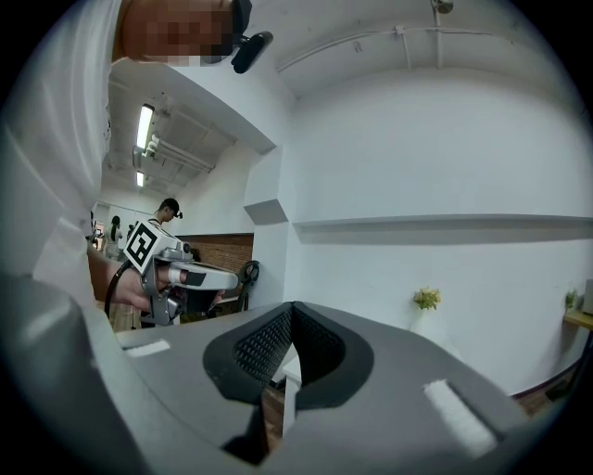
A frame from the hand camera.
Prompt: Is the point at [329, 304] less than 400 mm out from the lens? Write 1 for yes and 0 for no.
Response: 0

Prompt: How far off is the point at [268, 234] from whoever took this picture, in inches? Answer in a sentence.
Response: In camera coordinates, the point at [268, 234] has a depth of 47.2 in.

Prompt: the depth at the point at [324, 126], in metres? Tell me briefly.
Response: The point at [324, 126] is at a depth of 1.102 m.

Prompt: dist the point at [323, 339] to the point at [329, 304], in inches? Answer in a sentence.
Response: Going straight from the point at [323, 339] to the point at [329, 304] covers 41.8 in.

